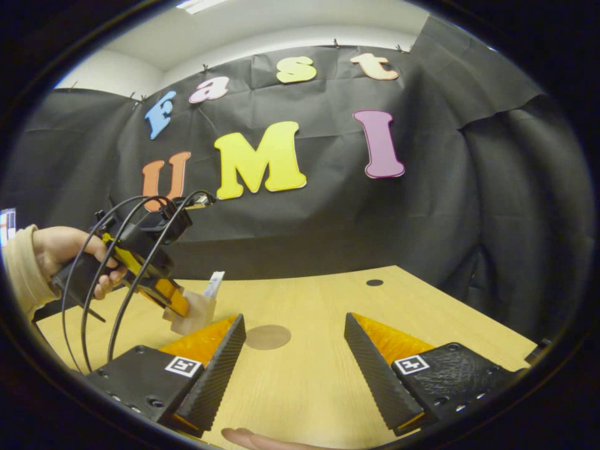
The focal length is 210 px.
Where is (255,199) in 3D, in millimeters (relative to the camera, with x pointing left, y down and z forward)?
(168, -111, 736)

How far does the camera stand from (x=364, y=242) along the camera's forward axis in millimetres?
695

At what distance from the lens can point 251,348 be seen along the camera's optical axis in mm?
297

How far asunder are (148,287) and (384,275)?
65.8 cm

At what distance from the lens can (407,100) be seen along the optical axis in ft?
1.983

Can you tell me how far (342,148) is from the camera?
0.664m

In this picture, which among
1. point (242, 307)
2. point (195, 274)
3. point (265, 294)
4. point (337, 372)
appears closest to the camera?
point (337, 372)

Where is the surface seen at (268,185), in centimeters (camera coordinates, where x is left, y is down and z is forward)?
(11.8, -16.9, 73.1)

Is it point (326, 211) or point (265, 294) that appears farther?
point (326, 211)

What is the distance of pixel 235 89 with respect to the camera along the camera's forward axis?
754mm

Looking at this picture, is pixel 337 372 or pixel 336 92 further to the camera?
pixel 336 92

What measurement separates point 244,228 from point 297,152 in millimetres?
377

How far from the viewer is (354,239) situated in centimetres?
69.7

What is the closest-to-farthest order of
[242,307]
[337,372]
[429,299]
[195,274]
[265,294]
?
[337,372] < [429,299] < [242,307] < [265,294] < [195,274]

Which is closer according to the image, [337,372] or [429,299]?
[337,372]

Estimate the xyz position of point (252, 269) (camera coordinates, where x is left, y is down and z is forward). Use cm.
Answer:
(18.4, 19.2, 73.7)

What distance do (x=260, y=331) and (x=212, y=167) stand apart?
2.407ft

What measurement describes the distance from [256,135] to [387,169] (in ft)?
1.743

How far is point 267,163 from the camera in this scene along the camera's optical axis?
0.729 metres

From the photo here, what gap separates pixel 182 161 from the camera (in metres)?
0.793

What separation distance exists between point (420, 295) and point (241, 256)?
24.61 inches

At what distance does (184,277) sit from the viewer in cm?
75.6

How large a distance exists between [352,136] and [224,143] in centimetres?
52.8
